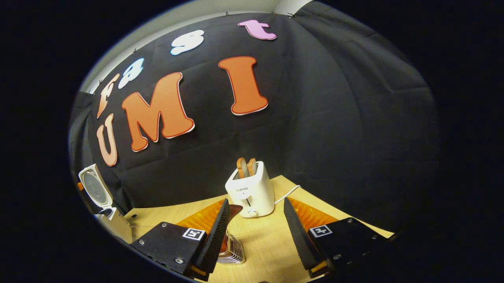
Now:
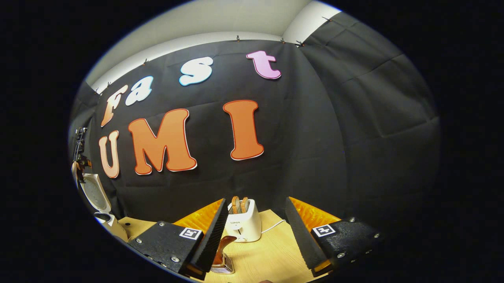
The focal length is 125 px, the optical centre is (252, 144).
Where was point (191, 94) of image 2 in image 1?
[183, 59]
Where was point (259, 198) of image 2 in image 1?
[268, 161]
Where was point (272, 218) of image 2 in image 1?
[285, 185]
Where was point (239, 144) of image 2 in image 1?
[240, 97]
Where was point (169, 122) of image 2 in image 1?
[162, 88]
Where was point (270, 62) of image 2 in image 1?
[263, 27]
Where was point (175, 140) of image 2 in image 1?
[170, 103]
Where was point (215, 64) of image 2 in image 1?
[206, 33]
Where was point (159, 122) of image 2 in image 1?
[151, 90]
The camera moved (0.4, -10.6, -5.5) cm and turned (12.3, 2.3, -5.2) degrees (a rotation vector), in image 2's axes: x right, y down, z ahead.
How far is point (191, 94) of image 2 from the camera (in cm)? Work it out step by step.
In image 1: (183, 59)
Lens distortion: too large to triangulate
Estimated depth ≈ 51.1 cm
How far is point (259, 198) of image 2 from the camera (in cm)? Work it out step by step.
In image 1: (268, 161)
Lens distortion: too large to triangulate
Estimated depth ≈ 60.6 cm
